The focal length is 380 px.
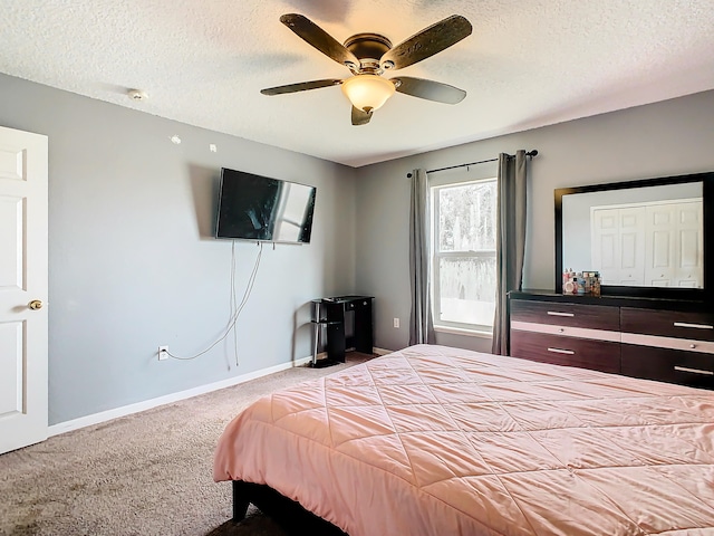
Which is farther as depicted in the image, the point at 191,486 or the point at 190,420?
the point at 190,420

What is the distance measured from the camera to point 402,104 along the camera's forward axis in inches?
121

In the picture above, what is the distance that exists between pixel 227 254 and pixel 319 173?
63.8 inches

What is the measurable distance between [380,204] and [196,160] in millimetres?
2248

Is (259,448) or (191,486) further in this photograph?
(191,486)

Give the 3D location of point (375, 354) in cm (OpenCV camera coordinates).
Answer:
(24, 111, 488)

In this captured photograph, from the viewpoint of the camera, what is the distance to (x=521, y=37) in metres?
2.13

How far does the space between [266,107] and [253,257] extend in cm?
153

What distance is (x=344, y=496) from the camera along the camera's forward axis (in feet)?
4.06

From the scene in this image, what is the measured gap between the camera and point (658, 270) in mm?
2928

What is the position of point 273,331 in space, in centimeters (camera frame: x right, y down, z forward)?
(-92, 70, 423)

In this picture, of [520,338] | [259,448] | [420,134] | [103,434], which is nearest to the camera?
[259,448]

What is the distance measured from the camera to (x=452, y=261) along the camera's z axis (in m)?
4.37

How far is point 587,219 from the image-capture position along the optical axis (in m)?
3.28

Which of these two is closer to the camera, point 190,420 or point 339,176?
point 190,420

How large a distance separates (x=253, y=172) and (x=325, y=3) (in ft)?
7.74

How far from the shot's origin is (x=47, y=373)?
2645mm

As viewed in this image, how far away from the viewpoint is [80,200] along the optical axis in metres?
2.86

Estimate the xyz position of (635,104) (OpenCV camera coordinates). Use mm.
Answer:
(2227, -1307, 3045)

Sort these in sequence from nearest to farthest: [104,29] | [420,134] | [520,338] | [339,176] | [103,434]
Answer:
[104,29]
[103,434]
[520,338]
[420,134]
[339,176]

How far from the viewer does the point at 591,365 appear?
9.40ft

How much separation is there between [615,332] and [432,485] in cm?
238

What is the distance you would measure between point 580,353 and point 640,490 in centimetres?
213
